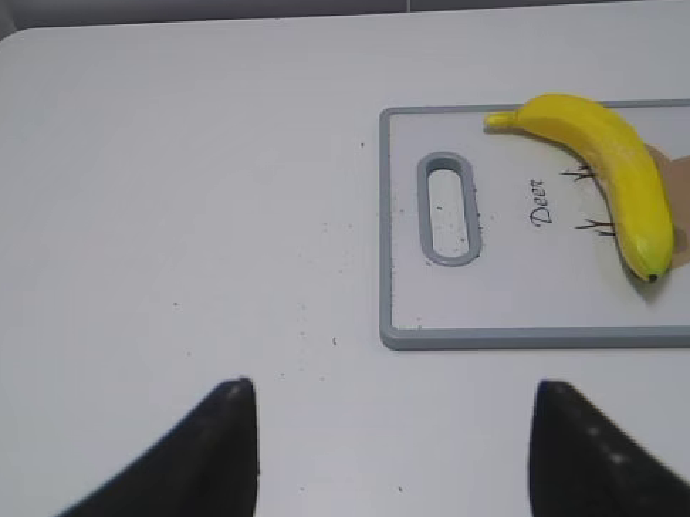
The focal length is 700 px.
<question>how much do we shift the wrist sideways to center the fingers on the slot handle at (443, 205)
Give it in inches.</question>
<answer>The side-to-side move that centers the gripper on the slot handle at (443, 205) is 1.7 inches to the right.</answer>
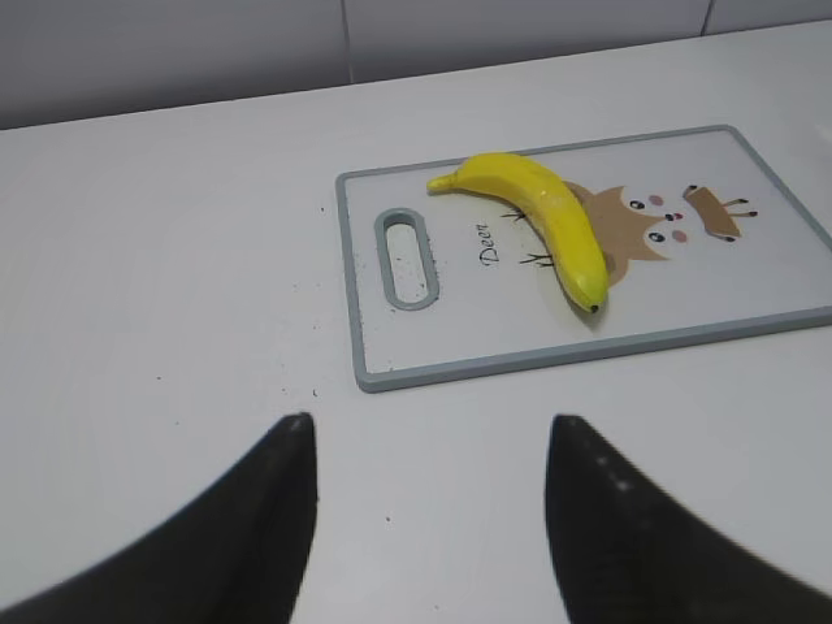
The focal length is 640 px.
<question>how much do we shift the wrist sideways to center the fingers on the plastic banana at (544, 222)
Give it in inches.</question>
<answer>The side-to-side move that centers the gripper on the plastic banana at (544, 222) is 3.5 inches to the right.</answer>
